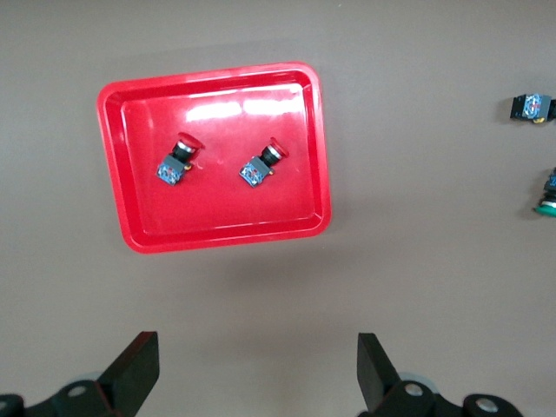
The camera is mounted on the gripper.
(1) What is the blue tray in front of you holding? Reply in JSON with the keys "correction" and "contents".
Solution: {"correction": "the tray is red, not blue", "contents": "two small blue and black parts with red caps"}
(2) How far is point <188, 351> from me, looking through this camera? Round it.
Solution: I'd estimate 60 cm.
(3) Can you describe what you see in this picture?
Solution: A red tray holding two small red-capped blue and black parts sits on a grey surface, with two similar parts at the right edge and dark gripper fingers at the bottom.
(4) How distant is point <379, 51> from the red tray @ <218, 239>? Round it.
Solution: roughly 38 cm
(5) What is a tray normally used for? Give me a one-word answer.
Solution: Holding
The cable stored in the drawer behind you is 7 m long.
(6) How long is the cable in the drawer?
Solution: The cable is 7 m long.
